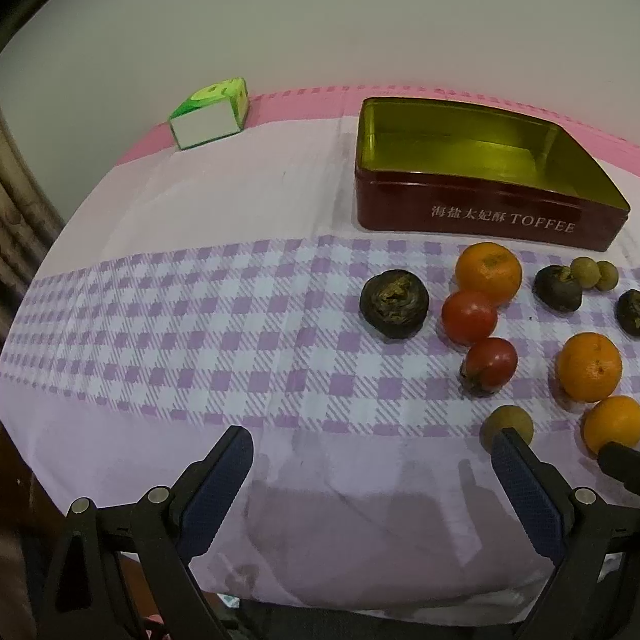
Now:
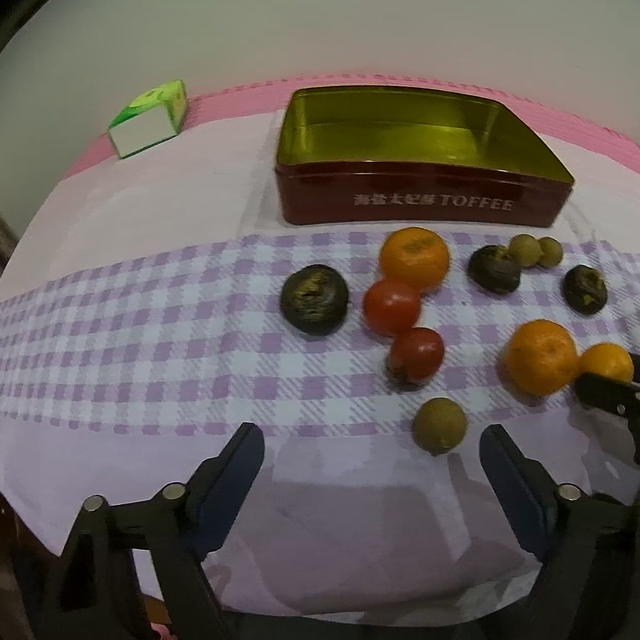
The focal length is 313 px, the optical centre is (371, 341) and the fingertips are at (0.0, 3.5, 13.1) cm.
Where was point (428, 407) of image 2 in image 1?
[500, 413]
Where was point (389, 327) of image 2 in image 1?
[466, 335]
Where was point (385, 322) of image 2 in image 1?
[463, 330]
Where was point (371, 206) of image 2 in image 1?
[445, 218]
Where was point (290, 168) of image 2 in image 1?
[371, 174]
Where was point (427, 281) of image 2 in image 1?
[502, 295]
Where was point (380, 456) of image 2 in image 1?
[450, 458]
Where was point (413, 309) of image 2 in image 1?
[490, 320]
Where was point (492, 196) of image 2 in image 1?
[556, 218]
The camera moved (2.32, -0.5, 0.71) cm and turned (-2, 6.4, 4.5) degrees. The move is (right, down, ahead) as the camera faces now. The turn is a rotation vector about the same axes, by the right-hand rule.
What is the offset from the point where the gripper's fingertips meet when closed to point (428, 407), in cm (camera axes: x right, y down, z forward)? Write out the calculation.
Same point in image 1: (500, 413)
Lens distortion: too large to triangulate
Estimated depth ≈ 14.1 cm
Right of the camera ≈ 2.7 cm
Down from the camera ≈ 3.1 cm
Offset = (right, down, depth) - fingertips = (2.7, 3.1, 14.1) - (0.0, 3.5, 13.1) = (2.7, -0.4, 1.0) cm
Would the fingertips close on that exact spot? maybe
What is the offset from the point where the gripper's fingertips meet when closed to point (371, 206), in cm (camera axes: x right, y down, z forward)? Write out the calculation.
Same point in image 1: (445, 218)
Lens distortion: too large to triangulate
Estimated depth ≈ 20.2 cm
Right of the camera ≈ 0.0 cm
Down from the camera ≈ -9.3 cm
Offset = (right, down, depth) - fingertips = (0.0, -9.3, 20.2) - (0.0, 3.5, 13.1) = (0.0, -12.8, 7.1) cm
Would the fingertips close on that exact spot? no
